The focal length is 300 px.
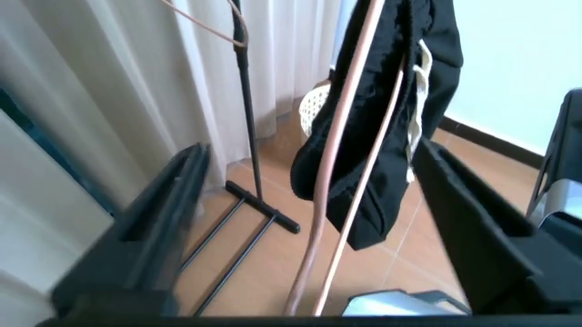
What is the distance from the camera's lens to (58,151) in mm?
676

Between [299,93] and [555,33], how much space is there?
108.9 cm

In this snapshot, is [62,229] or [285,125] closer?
[62,229]

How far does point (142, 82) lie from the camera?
0.75 metres

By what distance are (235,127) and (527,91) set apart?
49.41 inches

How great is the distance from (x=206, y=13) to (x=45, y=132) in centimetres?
47.8

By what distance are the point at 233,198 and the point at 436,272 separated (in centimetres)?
90.2

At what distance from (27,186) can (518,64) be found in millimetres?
1681

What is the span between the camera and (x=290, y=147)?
1589mm

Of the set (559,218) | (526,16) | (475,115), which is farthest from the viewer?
(475,115)

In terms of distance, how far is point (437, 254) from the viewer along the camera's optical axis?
118.1 centimetres

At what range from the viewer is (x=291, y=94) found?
160.4cm

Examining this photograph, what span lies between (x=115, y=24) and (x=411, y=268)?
1214 mm

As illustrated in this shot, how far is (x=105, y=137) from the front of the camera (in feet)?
2.39

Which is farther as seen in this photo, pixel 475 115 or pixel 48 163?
pixel 475 115

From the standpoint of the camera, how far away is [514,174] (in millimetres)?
1452

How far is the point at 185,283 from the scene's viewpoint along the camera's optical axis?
1145 mm

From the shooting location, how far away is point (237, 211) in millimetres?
1351

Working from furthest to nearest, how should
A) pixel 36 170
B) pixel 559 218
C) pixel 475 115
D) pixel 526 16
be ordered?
pixel 475 115
pixel 526 16
pixel 36 170
pixel 559 218

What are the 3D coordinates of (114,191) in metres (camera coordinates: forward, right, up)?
(0.823, -0.488, -0.075)

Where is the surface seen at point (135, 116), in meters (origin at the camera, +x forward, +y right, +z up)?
(0.768, -0.401, 0.124)

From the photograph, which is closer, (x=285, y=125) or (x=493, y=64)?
(x=493, y=64)

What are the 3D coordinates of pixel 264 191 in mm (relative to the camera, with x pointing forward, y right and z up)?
(1420, -119, -127)
